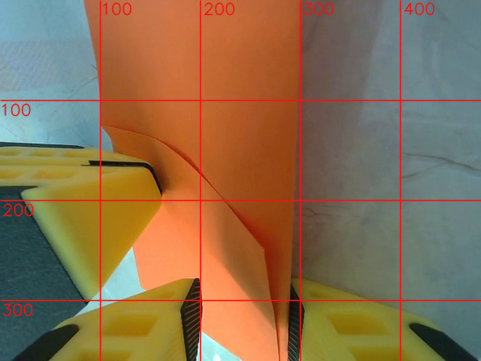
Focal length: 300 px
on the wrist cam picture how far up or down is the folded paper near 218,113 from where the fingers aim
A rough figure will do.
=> 5 centimeters up
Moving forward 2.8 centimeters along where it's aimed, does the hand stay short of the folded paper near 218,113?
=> No
